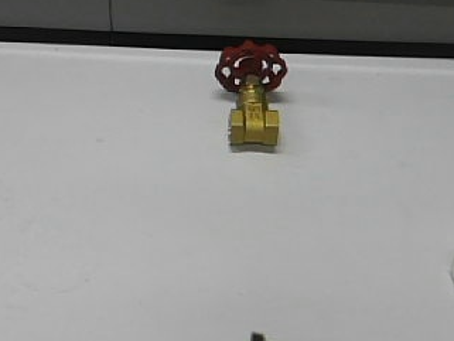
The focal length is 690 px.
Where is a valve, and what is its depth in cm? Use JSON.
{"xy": [251, 70], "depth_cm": 50.5}
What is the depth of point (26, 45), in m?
0.559
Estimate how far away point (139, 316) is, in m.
0.385
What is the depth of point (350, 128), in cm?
51.3
